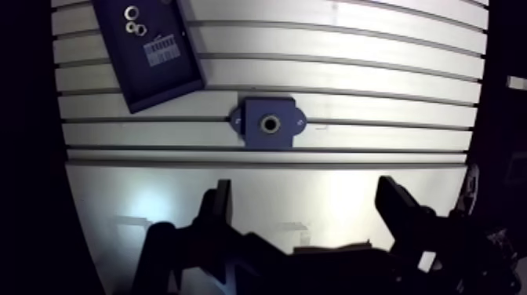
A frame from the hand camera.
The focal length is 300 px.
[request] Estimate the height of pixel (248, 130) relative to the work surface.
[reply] 22 millimeters.
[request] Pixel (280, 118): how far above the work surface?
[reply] 22 millimeters.
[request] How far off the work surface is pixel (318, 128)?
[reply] 0 millimeters.
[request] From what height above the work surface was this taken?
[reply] 461 millimeters.
